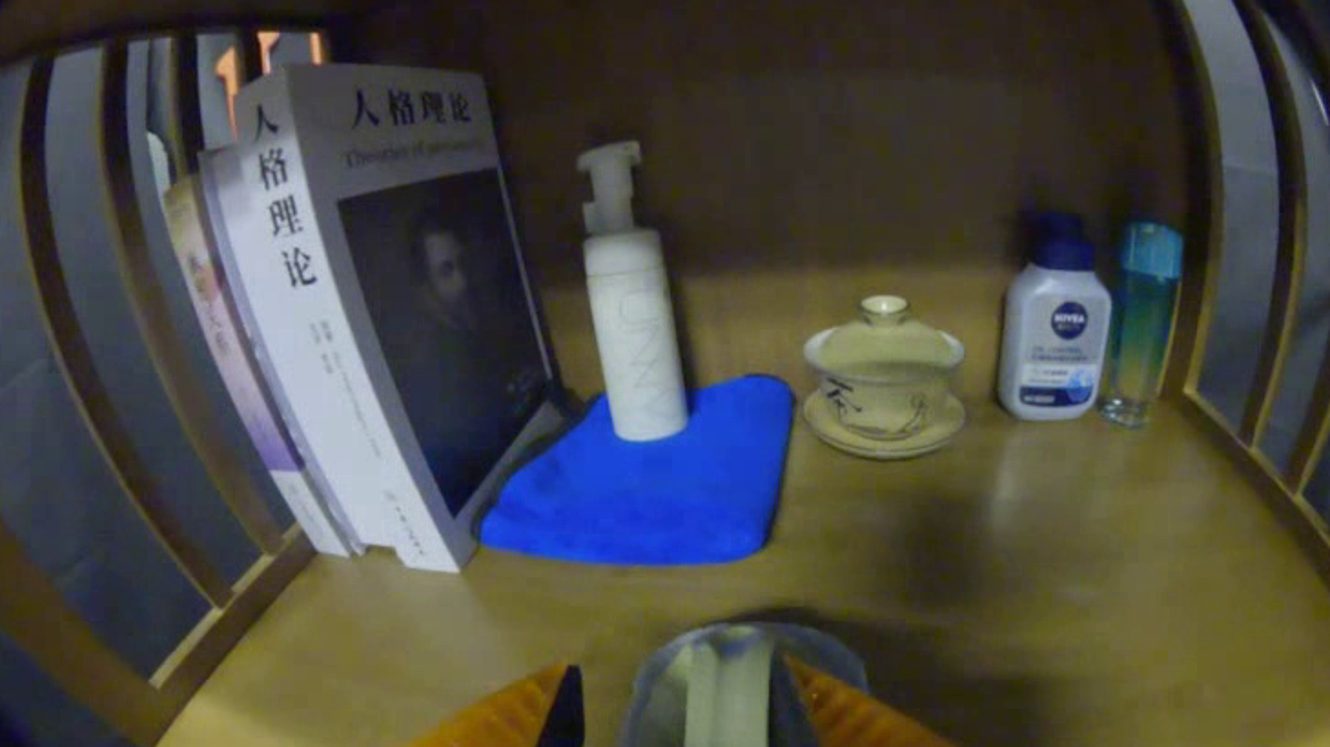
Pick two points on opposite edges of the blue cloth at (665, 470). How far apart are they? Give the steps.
True size ≈ 12.4 cm
Edge pixels: (520, 470), (782, 470)
Size in the image = 782 − 520 = 262 px
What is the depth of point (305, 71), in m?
0.14
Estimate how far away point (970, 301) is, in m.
0.30
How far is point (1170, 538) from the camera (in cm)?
18.9
